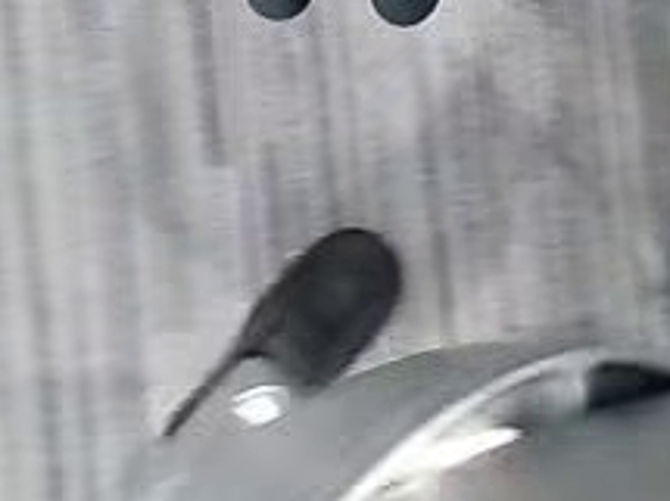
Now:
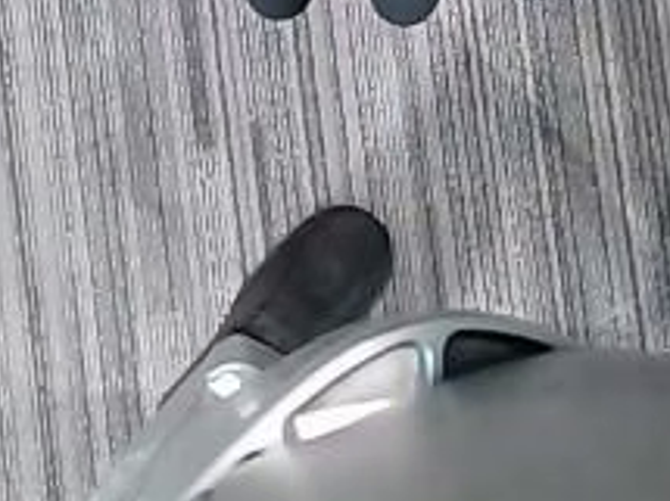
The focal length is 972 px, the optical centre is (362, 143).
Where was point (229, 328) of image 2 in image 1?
[241, 349]
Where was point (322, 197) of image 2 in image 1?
[332, 219]
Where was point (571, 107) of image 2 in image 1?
[583, 135]
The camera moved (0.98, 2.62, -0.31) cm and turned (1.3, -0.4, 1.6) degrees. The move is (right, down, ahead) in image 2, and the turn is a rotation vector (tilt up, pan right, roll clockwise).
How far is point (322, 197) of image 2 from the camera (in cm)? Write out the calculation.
Match in image 1: (332, 219)
Lens distortion: small
Corrected for the turn = (332, 219) rotated by (-1.3, 0.4, -1.6) degrees = (341, 242)
Shift in y = 242 - 197 = 45 px
Pixels from centre = 242 - 143 = 99 px
Depth = (focal length × move down - pixels from centre × move ahead) / shift = (972 × 2.62 - 99 × (-0.31)) / 45 = (2546.64 - (-30.69)) / 45 = 2577.33 / 45 = 57.3 cm
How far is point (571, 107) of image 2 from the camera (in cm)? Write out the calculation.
Match in image 1: (583, 135)
Lens distortion: small
Corrected for the turn = (583, 135) rotated by (-1.3, 0.4, -1.6) degrees = (590, 151)
Shift in y = 151 - 107 = 44 px
Pixels from centre = 151 - 143 = 8 px
Depth = (focal length × move down - pixels from centre × move ahead) / shift = (972 × 2.62 - 8 × (-0.31)) / 44 = (2546.64 - (-2.48)) / 44 = 2549.12 / 44 = 57.9 cm
